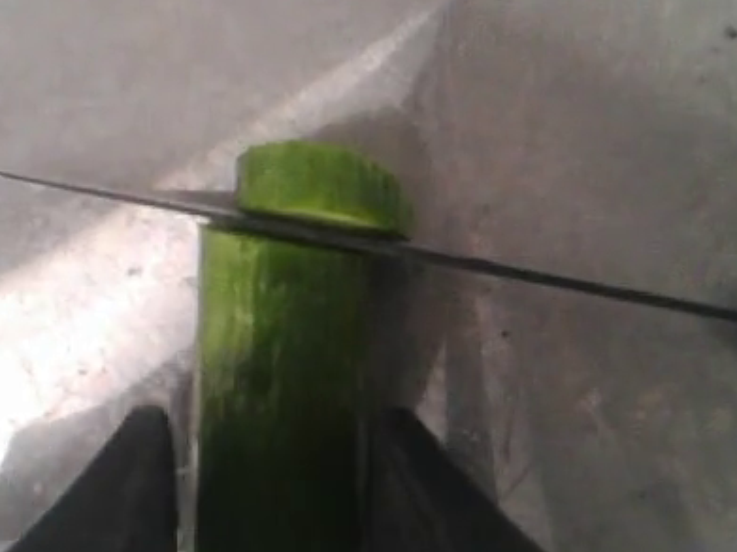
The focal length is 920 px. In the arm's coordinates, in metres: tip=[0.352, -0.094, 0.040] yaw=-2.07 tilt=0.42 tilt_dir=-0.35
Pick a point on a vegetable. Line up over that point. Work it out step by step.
Vegetable: at (279, 404)
Where the gripper would land: (270, 475)
Gap right in the image: about 0.002 m
Gap up in the image: about 0.011 m
Image right, in the arm's axes = (cos(yaw), sin(yaw)) = (cos(-2.07), sin(-2.07)) = (-0.479, -0.878)
Image up, in the arm's axes = (-sin(yaw), cos(yaw)) = (0.878, -0.479)
Move = gap right * image right + gap up * image up = 0.002 * (-0.479, -0.878) + 0.011 * (0.878, -0.479) = (0.009, -0.007) m
New position = tip + move = (0.352, -0.094) + (0.009, -0.007) = (0.361, -0.101) m
Length of the move = sqrt(0.009^2 + (-0.007)^2) = 0.011 m
Lined up before moving (within 0.02 m)? 0.011 < 0.02, so yes
